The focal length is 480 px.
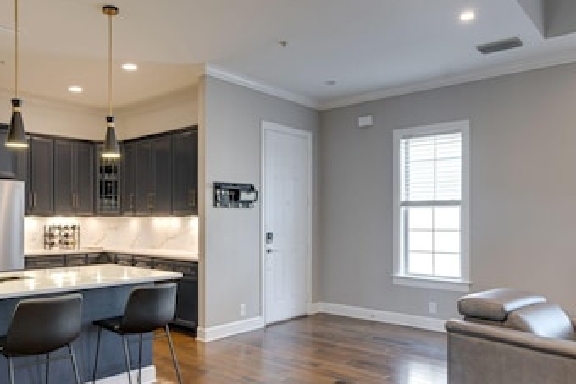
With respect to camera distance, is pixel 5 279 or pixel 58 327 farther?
pixel 5 279

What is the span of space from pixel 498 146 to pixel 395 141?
116cm

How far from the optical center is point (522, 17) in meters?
4.18

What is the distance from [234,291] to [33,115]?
367cm

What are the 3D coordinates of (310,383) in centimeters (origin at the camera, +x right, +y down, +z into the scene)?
(17, 157, 386)

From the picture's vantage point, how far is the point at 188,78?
5529mm

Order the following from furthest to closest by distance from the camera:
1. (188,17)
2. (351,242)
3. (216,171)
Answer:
1. (351,242)
2. (216,171)
3. (188,17)

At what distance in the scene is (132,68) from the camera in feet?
16.6

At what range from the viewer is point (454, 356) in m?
3.16

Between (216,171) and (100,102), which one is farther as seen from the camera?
(100,102)

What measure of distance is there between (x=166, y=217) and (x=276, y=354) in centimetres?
264

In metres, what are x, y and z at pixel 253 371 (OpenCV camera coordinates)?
(-0.32, 1.58, 4.08)

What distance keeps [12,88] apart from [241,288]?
3.84 metres

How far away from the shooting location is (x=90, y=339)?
10.9ft

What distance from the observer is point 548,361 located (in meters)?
2.78

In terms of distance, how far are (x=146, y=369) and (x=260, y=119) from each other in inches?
128

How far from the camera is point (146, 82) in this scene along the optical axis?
561cm

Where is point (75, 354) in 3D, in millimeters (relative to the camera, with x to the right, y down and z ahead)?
(-1552, 1184, 3215)

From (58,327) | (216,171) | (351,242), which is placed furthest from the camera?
(351,242)

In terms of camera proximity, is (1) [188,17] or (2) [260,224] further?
(2) [260,224]

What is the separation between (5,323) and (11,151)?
331 centimetres

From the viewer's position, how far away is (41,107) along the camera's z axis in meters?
6.22

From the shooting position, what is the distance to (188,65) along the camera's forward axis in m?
5.01
